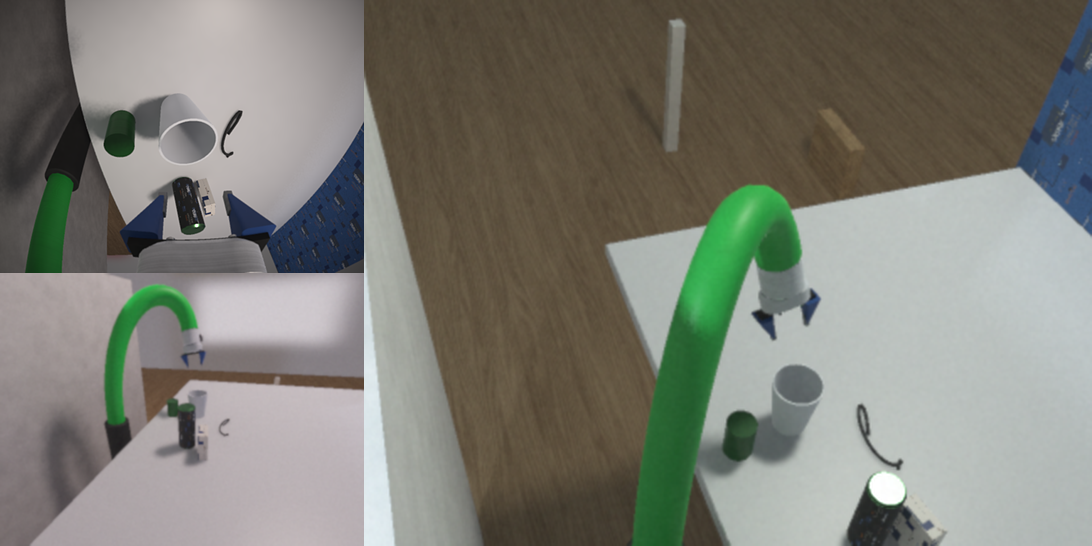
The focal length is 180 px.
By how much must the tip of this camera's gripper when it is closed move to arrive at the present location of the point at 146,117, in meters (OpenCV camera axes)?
(-0.073, -0.080, 0.166)

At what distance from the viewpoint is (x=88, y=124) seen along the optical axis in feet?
0.952

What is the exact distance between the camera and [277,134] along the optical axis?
0.402 m

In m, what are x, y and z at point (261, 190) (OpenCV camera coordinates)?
(0.284, 0.191, 0.572)

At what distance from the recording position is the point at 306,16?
222 millimetres

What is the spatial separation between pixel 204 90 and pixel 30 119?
0.636 metres

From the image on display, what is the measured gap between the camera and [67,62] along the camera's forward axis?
796 millimetres

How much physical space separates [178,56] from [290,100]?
26.6 centimetres

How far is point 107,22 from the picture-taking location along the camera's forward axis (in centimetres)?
19.6

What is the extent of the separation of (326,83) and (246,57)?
0.846 ft

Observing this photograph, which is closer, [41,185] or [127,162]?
[127,162]

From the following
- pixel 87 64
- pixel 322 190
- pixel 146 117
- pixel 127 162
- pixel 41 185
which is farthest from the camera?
pixel 322 190

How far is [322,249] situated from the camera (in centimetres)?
66.3

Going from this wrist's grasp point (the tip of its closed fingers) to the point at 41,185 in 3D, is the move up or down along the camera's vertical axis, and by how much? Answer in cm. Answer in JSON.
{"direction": "down", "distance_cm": 14.3}

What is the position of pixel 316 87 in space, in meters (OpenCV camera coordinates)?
(0.322, -0.116, 0.332)

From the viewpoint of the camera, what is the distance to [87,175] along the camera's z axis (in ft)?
3.568

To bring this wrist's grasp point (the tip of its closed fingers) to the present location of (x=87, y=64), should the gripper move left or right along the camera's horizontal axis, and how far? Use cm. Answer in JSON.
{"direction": "left", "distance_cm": 15.2}

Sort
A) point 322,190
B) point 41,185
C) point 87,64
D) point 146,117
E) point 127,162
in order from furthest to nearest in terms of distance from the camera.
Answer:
point 322,190, point 41,185, point 127,162, point 146,117, point 87,64

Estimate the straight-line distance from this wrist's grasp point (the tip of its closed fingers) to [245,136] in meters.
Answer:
0.278

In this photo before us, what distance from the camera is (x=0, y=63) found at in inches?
11.77

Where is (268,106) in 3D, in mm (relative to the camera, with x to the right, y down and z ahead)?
(182, -64, 341)

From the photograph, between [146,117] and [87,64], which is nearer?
[87,64]

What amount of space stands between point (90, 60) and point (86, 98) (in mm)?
65

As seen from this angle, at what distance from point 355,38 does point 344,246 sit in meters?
0.943

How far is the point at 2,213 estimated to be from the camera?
0.930ft

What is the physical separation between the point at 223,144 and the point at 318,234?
38.15 inches

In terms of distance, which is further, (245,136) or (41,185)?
(41,185)
